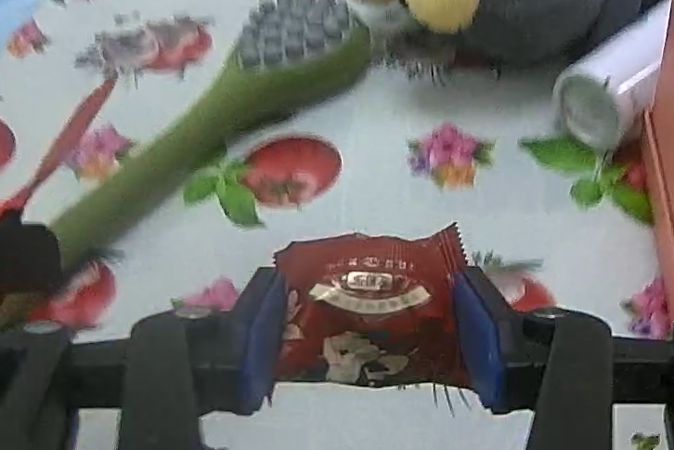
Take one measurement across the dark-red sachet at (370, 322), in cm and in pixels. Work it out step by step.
Actual size: about 3.5 cm
Endpoints: (370, 235), (370, 386)
Size in the image = 386 - 235 = 151 px
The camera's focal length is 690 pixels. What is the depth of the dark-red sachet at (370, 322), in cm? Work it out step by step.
Distance = focal length * actual size / size in the image = 690 * 3.5 / 151 = 16.0 cm
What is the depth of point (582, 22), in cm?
47.4
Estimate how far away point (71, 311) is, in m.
0.371
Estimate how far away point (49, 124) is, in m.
0.508
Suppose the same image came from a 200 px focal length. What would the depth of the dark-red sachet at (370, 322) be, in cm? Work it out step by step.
Distance = focal length * actual size / size in the image = 200 * 3.5 / 151 = 4.6 cm
